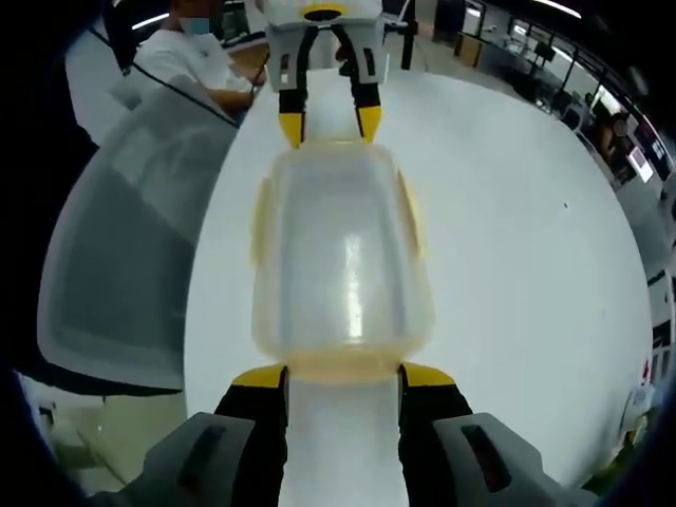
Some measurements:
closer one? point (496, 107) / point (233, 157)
Point (233, 157)
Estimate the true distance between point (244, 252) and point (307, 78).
48.3cm
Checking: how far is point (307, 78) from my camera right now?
41.2cm
